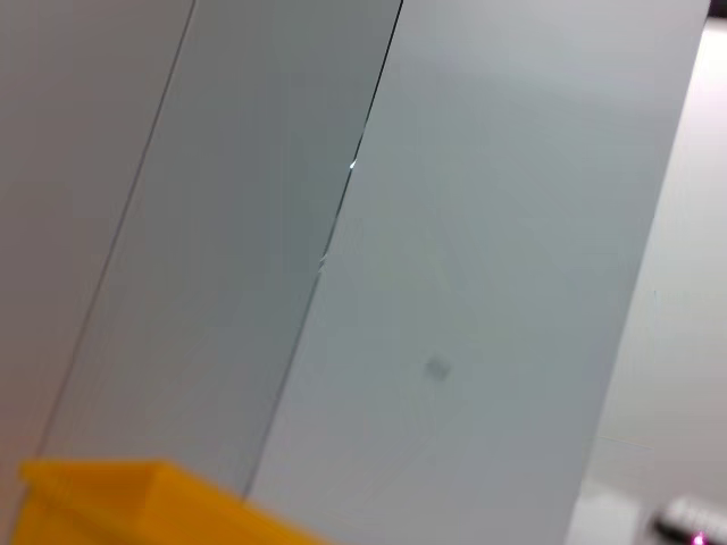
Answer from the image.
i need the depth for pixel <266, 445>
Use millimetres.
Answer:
959 mm
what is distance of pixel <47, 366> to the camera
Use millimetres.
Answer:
554 mm
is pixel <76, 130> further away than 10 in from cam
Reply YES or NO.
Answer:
YES
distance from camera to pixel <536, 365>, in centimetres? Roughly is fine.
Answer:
88 cm
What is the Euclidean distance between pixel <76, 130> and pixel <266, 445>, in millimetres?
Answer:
561 mm
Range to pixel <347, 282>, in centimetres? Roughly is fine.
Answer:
96 cm
